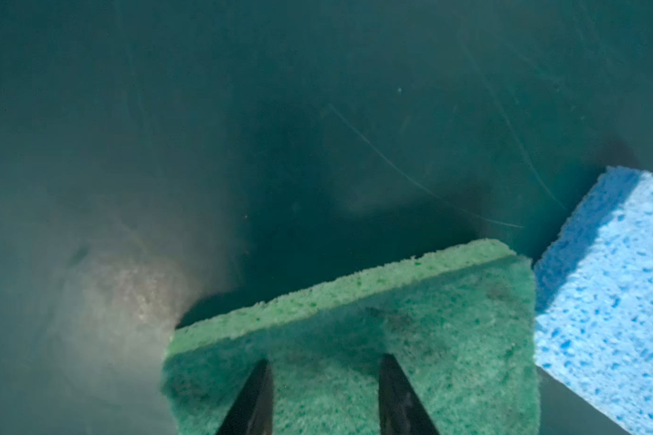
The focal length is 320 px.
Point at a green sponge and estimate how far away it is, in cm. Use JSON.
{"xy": [440, 309], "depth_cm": 9.8}
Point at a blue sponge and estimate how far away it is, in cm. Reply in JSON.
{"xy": [652, 332], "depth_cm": 12.6}
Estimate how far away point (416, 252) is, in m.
0.116
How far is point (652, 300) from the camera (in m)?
0.122
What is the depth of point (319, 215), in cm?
10.7
